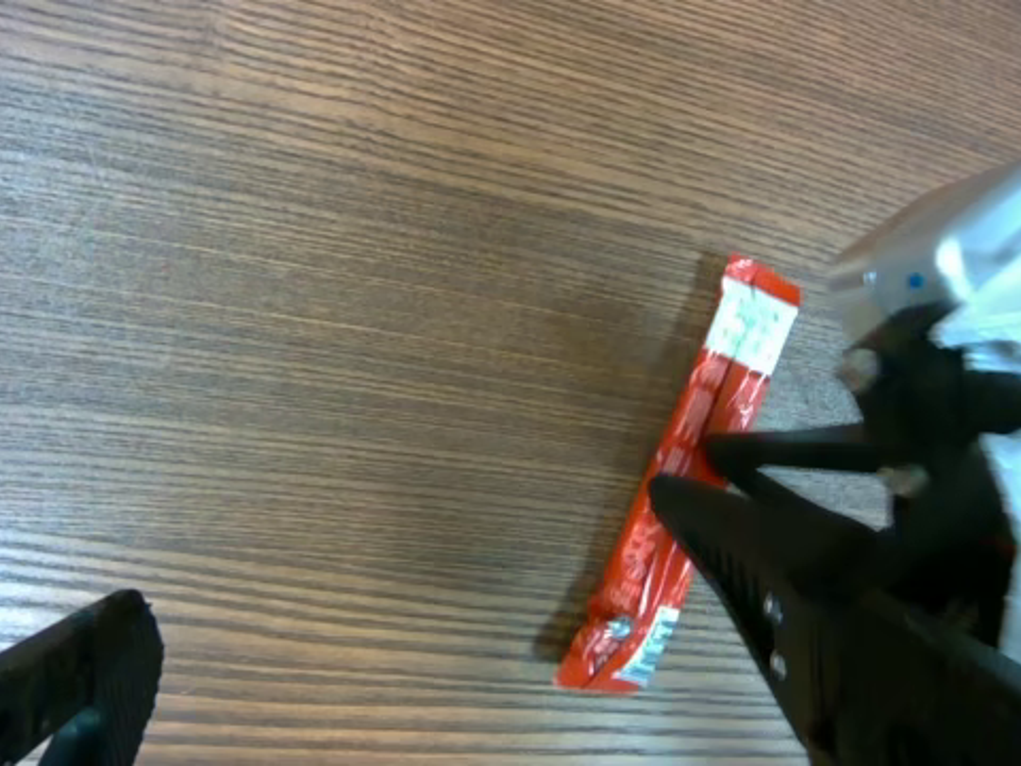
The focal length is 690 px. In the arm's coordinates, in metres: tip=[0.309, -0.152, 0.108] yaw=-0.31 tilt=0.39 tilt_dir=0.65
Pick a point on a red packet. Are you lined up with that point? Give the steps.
Red packet: pixel (609, 667)
Where the gripper would land: (408, 440)
Error right in the image ≈ 0.066 m
Error up in the image ≈ -0.078 m
Image right, in the arm's axes = (cos(yaw), sin(yaw)) = (cos(-0.31), sin(-0.31)) = (0.952, -0.305)
Image up, in the arm's axes = (-sin(yaw), cos(yaw)) = (0.305, 0.952)
Move = error right · image right + error up · image up = 0.066 · (0.952, -0.305) + (-0.078) · (0.305, 0.952) = (0.039, -0.094) m
New position = tip + move = (0.309, -0.152) + (0.039, -0.094) = (0.348, -0.246) m
Length of the move = √(0.039² + (-0.094)²) = 0.102 m
Lined up (within 0.02 m)? 0.102 ≥ 0.02, so no
